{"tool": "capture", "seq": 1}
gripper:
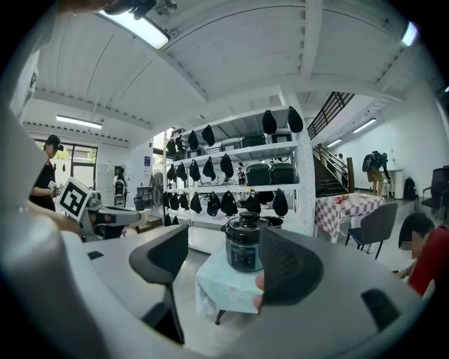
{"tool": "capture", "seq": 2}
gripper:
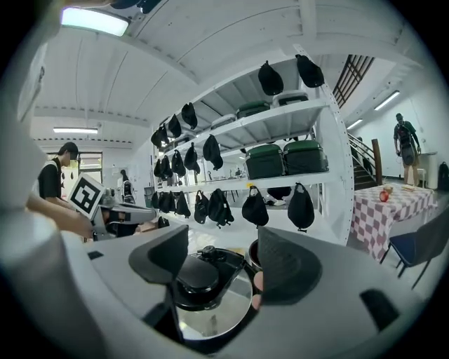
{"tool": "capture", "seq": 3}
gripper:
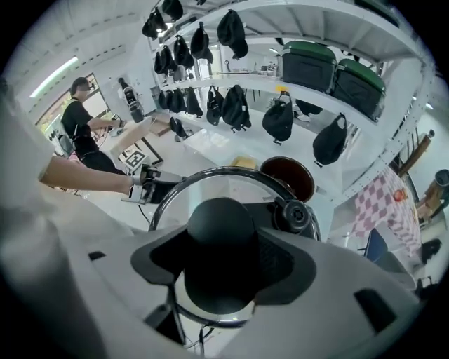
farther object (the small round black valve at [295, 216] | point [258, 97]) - Point [258, 97].
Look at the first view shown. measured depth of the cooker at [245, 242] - 406 millimeters.
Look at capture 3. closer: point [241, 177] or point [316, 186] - Point [241, 177].
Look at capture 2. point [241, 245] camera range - 588 millimeters.
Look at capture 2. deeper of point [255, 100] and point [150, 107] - Point [150, 107].
